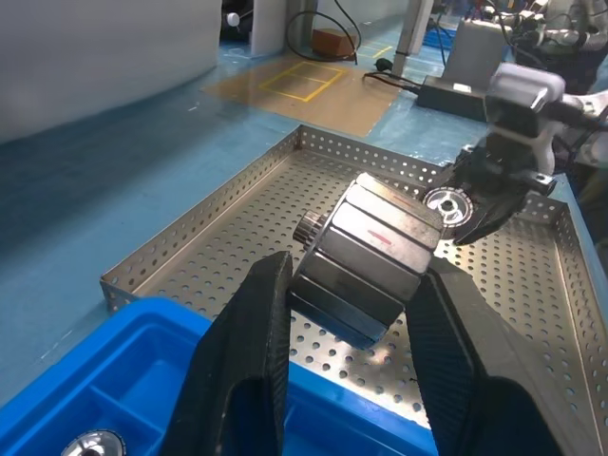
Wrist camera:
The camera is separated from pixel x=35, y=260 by 34 centimetres.
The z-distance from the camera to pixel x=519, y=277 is 41 centimetres.
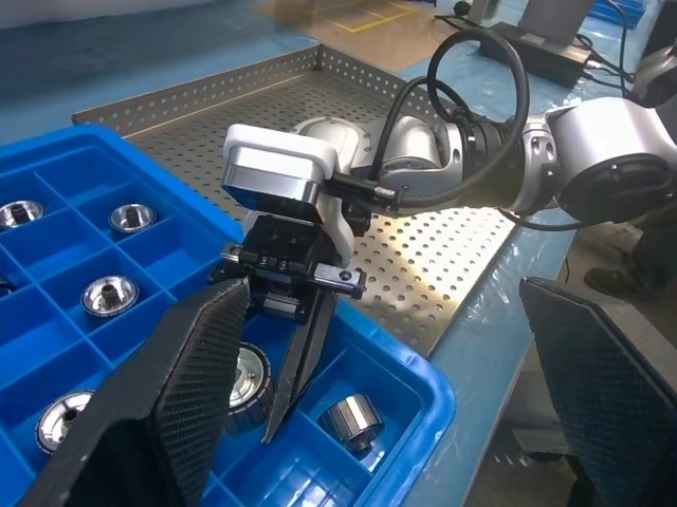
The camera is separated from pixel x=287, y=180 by 17 centimetres.
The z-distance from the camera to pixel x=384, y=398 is 25 centimetres.
